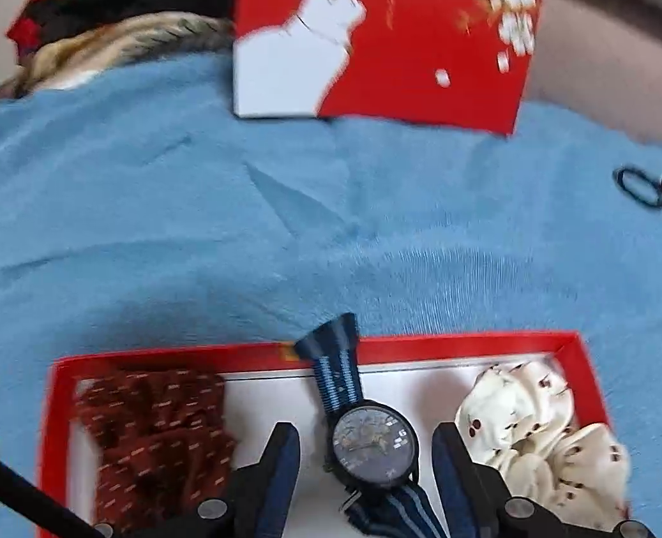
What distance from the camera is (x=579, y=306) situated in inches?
8.07

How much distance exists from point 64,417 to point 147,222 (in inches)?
5.13

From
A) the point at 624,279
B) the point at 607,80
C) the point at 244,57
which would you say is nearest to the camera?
the point at 624,279

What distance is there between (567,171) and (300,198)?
0.227 meters

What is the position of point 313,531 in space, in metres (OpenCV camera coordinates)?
(-0.010, 0.106, 0.135)

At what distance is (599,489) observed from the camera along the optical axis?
0.111 meters

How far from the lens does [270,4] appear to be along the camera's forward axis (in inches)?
9.57

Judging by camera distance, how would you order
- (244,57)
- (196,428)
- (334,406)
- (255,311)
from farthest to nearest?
(244,57), (255,311), (334,406), (196,428)

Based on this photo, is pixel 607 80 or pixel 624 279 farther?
pixel 607 80

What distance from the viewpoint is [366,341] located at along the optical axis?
16.2cm

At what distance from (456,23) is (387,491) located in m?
0.311

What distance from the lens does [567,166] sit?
0.292 meters

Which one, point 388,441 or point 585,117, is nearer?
point 388,441

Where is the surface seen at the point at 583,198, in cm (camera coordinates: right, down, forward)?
(19.9, -6.5, 26.7)

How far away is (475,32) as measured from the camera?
0.254 m

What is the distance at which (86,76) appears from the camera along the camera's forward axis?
333mm

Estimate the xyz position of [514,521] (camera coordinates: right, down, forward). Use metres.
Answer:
(0.037, 0.050, 0.060)

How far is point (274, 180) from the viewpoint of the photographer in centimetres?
25.7

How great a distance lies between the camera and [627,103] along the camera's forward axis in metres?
0.353

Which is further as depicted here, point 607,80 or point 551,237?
point 607,80

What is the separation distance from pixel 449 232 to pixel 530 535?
0.192m

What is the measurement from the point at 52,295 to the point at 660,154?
0.624 meters

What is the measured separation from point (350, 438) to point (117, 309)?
144 mm
